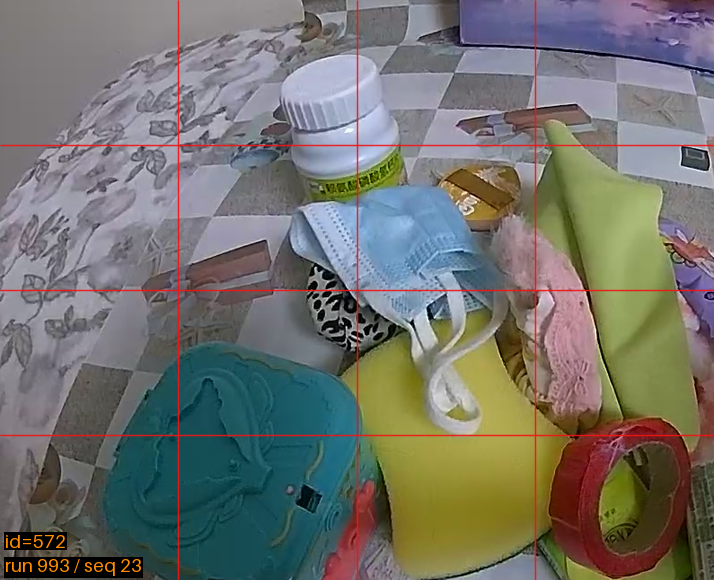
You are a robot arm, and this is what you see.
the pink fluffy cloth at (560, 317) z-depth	18 centimeters.
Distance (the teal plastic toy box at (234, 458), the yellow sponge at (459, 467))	8 centimeters.
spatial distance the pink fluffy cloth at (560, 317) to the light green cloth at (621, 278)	5 centimeters.
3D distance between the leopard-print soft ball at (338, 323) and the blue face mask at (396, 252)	4 centimeters.
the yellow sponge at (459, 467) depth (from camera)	18 centimeters.
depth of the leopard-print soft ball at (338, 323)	25 centimeters.
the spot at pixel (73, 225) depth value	45 centimeters.
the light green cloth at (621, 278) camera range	20 centimeters.
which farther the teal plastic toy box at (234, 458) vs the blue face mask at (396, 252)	The blue face mask.
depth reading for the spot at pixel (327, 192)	30 centimeters.
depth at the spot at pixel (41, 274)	42 centimeters.
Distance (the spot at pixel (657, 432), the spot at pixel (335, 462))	11 centimeters.
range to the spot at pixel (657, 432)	16 centimeters.
